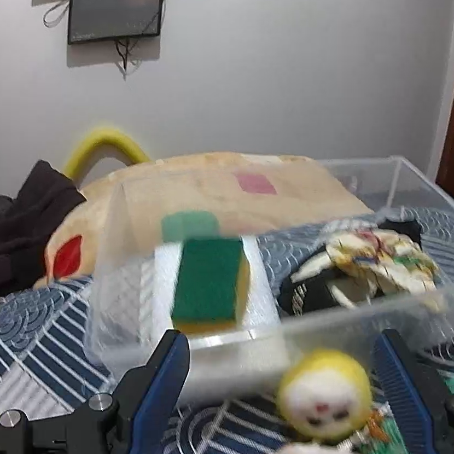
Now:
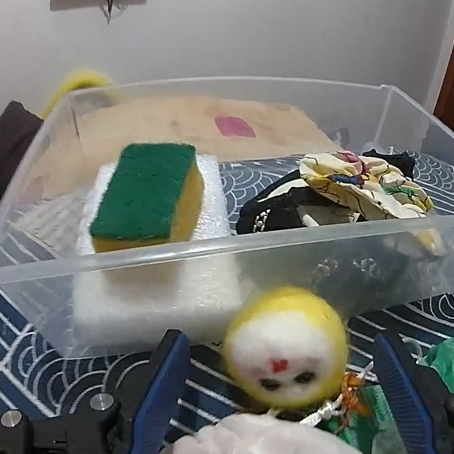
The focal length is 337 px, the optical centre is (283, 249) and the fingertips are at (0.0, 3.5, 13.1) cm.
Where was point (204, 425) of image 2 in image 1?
out of view
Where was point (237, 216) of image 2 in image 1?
[277, 289]
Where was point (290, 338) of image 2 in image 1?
[327, 387]
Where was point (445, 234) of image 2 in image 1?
[449, 295]
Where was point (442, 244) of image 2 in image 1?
[446, 304]
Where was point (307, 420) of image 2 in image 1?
[341, 444]
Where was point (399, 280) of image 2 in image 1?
[412, 334]
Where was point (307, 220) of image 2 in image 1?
[335, 292]
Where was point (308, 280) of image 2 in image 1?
[337, 341]
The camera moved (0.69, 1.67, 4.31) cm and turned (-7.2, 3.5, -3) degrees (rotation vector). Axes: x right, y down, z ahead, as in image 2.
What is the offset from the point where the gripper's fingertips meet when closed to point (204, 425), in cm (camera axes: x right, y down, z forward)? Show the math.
Same point in image 1: out of view, so can't triangulate
Estimated depth ≈ 12.7 cm
Right of the camera ≈ -3.4 cm
Down from the camera ≈ 7.5 cm
From the fingertips = (right, down, depth) - fingertips = (-3.4, 7.5, 12.7) - (0.0, 3.5, 13.1) = (-3.4, 4.0, -0.4) cm
Between the fingers? no
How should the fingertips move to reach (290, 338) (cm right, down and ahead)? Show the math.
Same point in image 1: (327, 387)
Lens distortion: too large to triangulate
Estimated depth ≈ 10.8 cm
Right of the camera = (x - centre x) · depth / focal length = (290 - 283) · 10.8 / 337 = 0.2 cm
Down from the camera = (y - centre y) · depth / focal length = (338 - 249) · 10.8 / 337 = 2.9 cm
From the fingertips = (right, down, depth) - fingertips = (0.2, 2.9, 10.8) - (0.0, 3.5, 13.1) = (0.2, -0.6, -2.3) cm
Between the fingers? maybe
